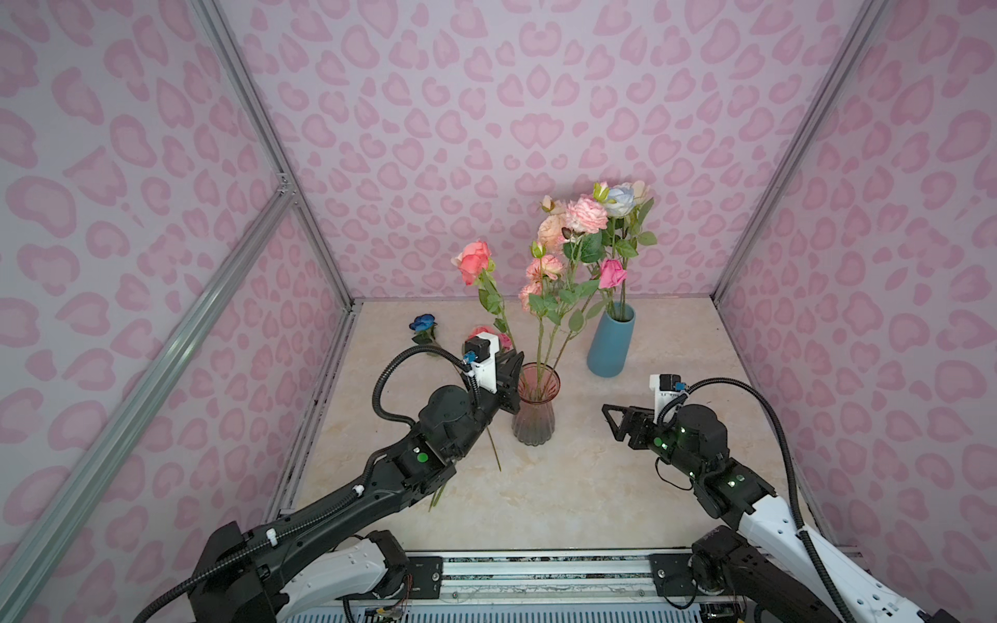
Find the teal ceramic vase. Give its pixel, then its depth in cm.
(607, 358), 103.9 cm
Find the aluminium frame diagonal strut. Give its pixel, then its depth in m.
(242, 253), 0.772 m
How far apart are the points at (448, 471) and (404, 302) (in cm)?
78.4
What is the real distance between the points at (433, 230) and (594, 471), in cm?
75.2
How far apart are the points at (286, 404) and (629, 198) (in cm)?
92.2
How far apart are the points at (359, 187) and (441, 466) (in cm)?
76.0
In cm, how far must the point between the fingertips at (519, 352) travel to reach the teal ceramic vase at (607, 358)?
42.1
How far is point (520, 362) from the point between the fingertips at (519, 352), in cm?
2.1
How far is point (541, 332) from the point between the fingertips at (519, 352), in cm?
9.5
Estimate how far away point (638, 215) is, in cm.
85.3
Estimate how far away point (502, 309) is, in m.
0.74
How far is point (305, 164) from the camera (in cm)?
93.6
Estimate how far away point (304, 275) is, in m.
1.05
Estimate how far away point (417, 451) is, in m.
0.56
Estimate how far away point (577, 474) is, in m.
0.88
